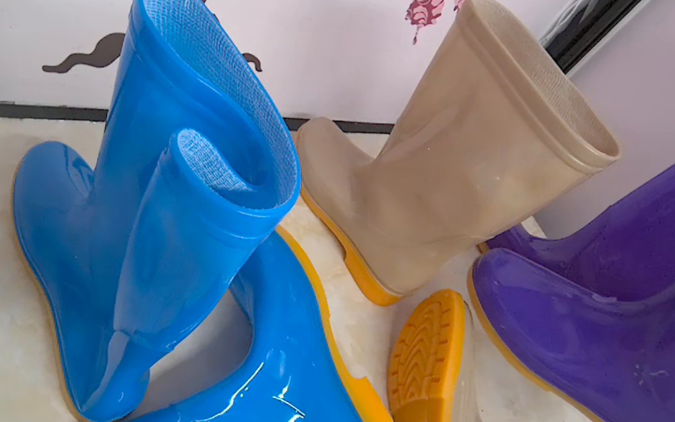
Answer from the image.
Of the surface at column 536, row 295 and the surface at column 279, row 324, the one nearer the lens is the surface at column 279, row 324.
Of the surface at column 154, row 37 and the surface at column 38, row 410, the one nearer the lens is the surface at column 154, row 37.
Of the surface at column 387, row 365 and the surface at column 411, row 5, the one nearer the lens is the surface at column 387, row 365.
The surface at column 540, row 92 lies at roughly 37.5 cm from the camera.
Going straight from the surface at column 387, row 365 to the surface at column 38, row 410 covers 33.2 cm.
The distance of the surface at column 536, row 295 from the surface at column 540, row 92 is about 20.1 cm.
